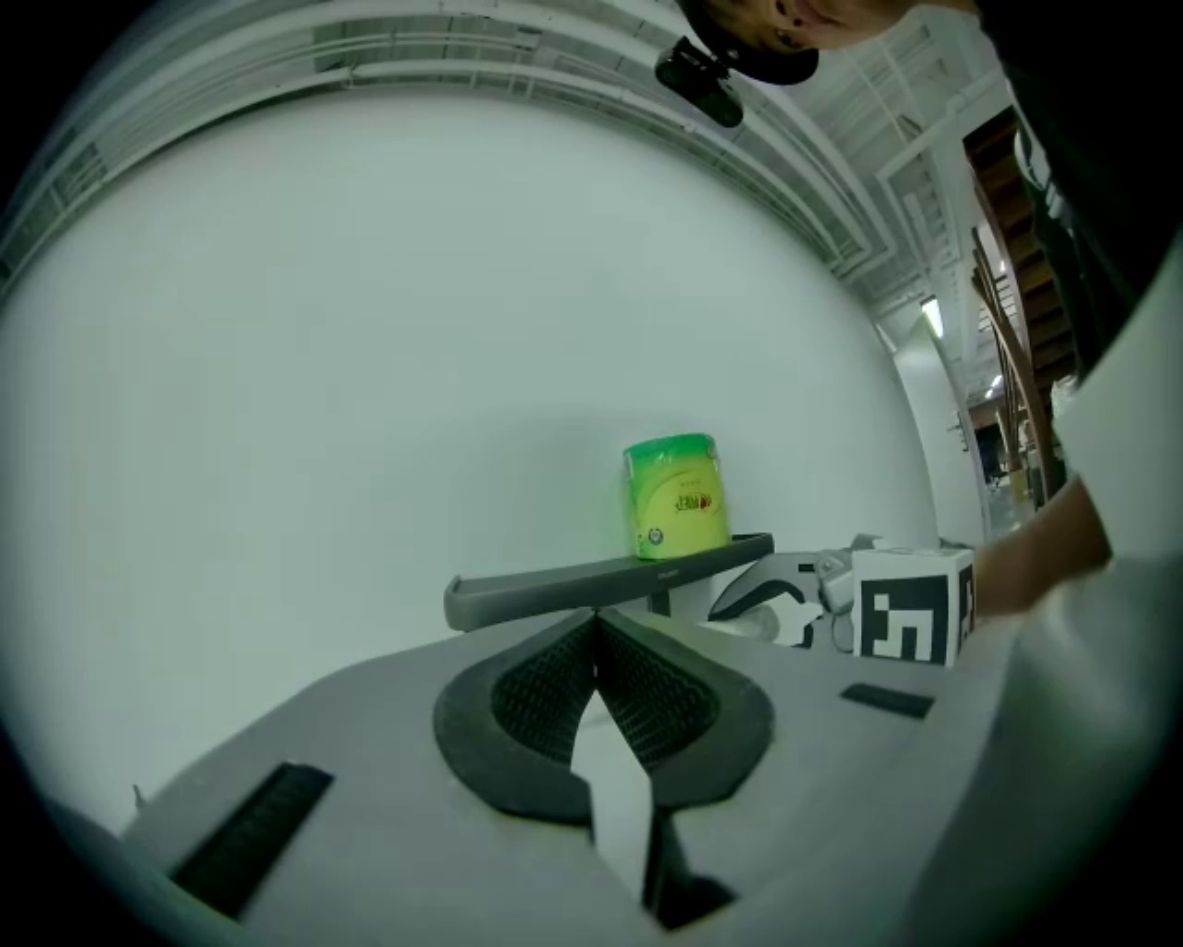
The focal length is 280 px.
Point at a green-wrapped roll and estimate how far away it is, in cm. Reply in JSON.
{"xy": [675, 494], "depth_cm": 22.7}
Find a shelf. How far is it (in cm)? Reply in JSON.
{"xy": [594, 589], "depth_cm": 16.5}
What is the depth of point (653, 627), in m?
0.091
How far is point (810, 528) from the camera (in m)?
0.429
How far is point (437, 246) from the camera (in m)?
0.268
